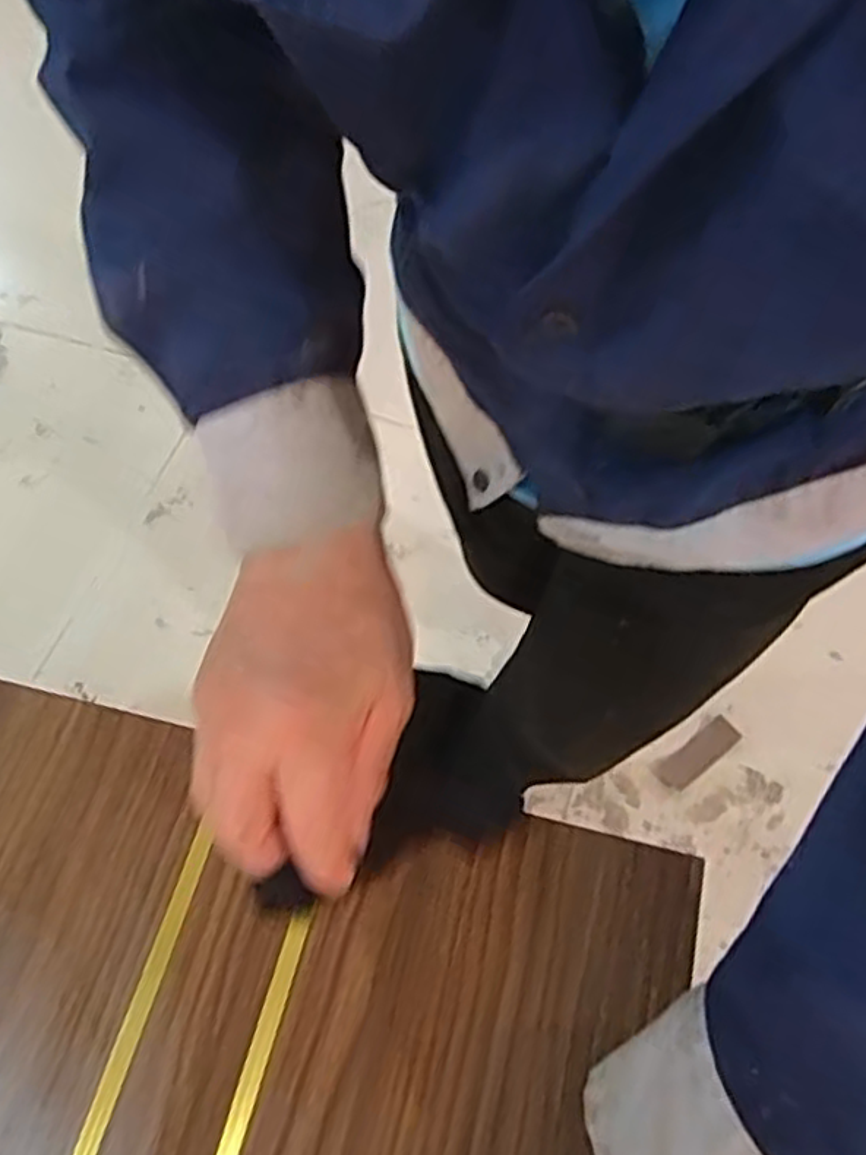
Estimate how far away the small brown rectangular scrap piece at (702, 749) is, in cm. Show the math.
Endpoints: (661, 783), (733, 725)
Physical size ≈ 12.9 cm
Size in the image = √((733 − 661)² + (783 − 725)²) = 92 px
Focal length ≈ 870 px
Distance from the camera = focal length × physical size / size in the image = 870 × 12.9 / 92 = 122.0 cm
